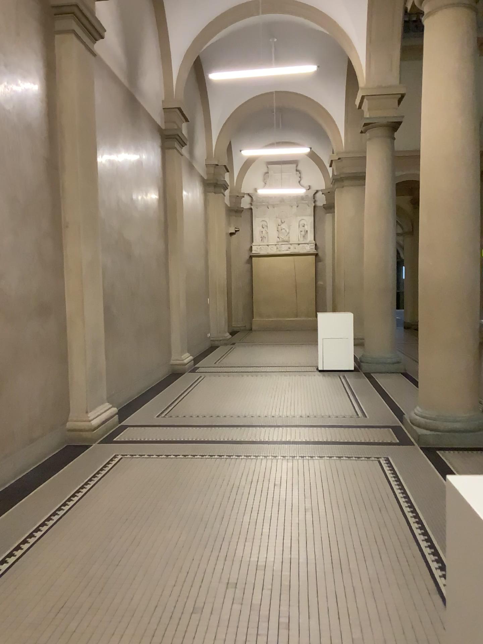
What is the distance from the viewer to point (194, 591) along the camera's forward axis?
2604 mm

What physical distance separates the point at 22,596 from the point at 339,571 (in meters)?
1.58

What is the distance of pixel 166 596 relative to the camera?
257cm

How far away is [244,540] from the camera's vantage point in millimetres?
3086

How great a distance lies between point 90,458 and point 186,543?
1.86 m

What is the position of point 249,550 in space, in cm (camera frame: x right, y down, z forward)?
(4, 128, 297)

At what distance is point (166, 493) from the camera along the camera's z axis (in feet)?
12.6

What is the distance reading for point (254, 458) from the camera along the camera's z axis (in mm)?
4590

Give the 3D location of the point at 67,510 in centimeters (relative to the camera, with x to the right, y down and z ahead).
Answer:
(-117, 128, 359)

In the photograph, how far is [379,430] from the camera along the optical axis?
16.3 feet

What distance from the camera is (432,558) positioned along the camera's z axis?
2.70 m

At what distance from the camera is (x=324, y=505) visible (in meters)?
3.56

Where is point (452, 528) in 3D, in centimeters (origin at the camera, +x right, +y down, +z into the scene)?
(49, 48, 124)

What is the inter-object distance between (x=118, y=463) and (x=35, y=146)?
2.78 metres

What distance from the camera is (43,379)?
15.9 feet

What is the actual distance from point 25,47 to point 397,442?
15.0 feet
